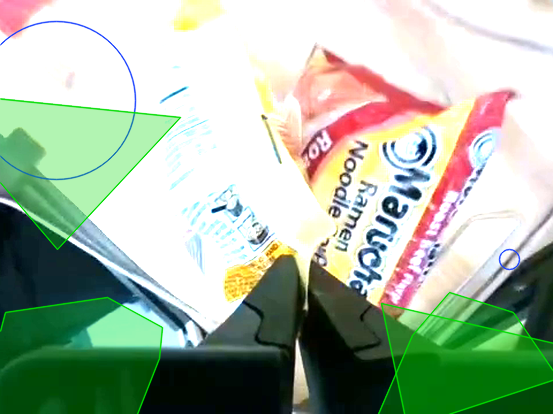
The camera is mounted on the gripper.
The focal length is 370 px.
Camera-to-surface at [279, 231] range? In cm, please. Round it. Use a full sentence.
The distance from the camera to the surface at [279, 231] is 11 cm.
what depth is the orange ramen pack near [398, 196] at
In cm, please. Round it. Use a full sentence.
From the lens, the orange ramen pack near [398, 196] is about 16 cm away.
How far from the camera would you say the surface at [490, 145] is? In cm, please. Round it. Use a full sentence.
The surface at [490, 145] appears at a camera distance of 15 cm.
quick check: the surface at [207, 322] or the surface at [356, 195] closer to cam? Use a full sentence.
Of the surface at [207, 322] and the surface at [356, 195], the one in front from the camera's view is the surface at [356, 195].
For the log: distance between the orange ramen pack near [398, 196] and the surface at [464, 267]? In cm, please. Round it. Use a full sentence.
The distance separating the orange ramen pack near [398, 196] and the surface at [464, 267] is roughly 12 cm.
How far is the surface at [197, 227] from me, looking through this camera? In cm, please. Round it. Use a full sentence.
From the lens, the surface at [197, 227] is about 12 cm away.
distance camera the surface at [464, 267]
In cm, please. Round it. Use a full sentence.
The surface at [464, 267] lies at roughly 25 cm from the camera.
